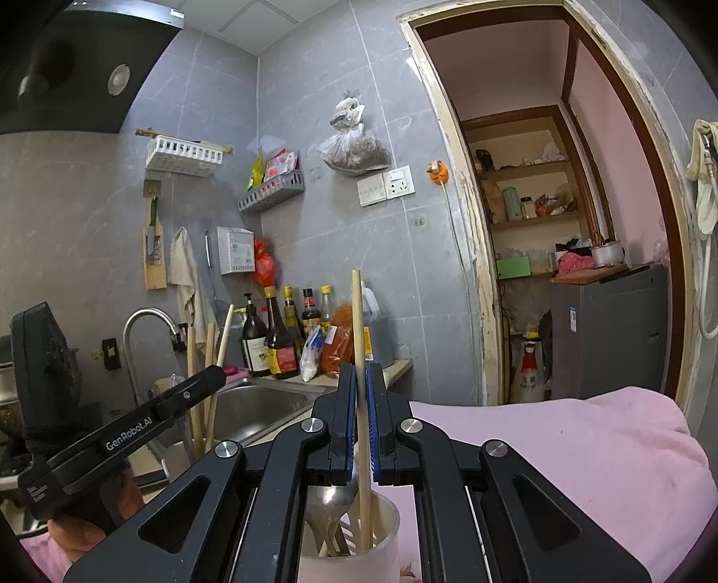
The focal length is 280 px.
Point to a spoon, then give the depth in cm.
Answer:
(332,498), 11.5 cm

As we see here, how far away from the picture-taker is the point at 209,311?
0.746m

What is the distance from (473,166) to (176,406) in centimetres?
85.6

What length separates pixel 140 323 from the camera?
599 mm

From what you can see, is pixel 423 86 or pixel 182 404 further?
pixel 423 86

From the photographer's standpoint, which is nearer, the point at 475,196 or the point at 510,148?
the point at 475,196

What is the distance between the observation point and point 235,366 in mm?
818

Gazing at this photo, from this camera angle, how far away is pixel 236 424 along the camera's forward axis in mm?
674

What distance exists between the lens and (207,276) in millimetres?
806

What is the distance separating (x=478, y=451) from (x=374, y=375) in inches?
2.12

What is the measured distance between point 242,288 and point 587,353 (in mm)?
1333

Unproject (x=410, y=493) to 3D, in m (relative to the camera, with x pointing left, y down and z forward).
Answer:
(-0.059, 0.210, 0.241)

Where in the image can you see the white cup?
(382,547)

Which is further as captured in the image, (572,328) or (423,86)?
(572,328)

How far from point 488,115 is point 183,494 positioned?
7.420 ft

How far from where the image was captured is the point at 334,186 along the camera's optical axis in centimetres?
83.9

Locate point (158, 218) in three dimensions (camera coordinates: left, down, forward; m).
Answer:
(0.605, -0.249, 0.658)

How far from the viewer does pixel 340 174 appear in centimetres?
82.1

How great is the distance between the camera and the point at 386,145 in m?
0.733
